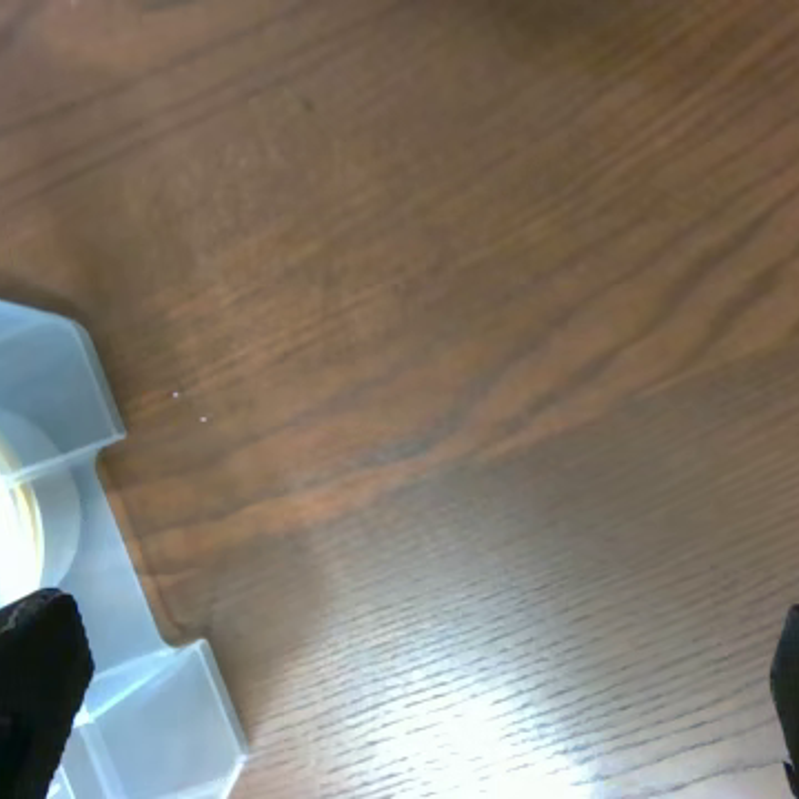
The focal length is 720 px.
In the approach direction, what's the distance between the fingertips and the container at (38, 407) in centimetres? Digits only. 21.8
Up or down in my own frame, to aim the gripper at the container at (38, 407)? down
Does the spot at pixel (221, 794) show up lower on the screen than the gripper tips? yes
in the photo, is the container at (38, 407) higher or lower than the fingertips higher
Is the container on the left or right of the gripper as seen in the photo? left
